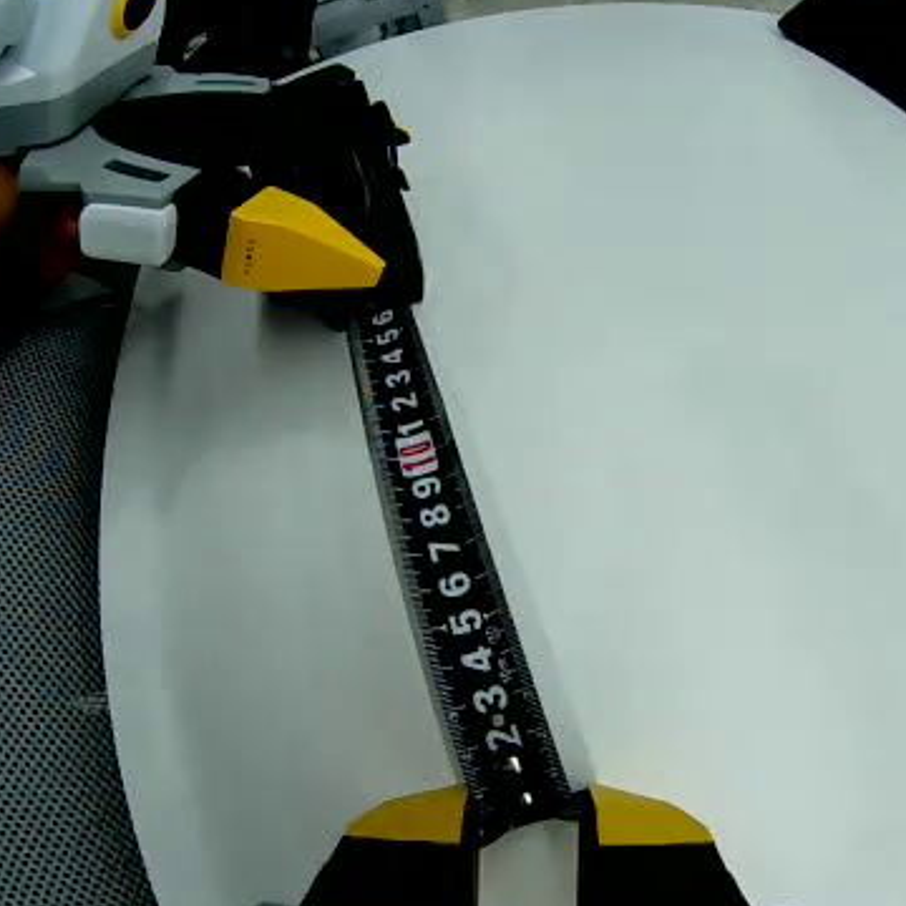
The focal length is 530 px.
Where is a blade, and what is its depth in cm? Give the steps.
Pixel: (449, 567)
Edge pixels: (403, 583), (489, 557)
Size in pixels = sqrt((489 - 403)^2 + (583 - 557)^2) = 90 px
Physical size ≈ 2.2 cm
Depth = focal length * physical size / size in pixels = 530 * 2.2 / 90 = 13.0 cm
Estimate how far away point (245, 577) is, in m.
0.150
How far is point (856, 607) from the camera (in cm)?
13.4
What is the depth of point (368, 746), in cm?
13.1
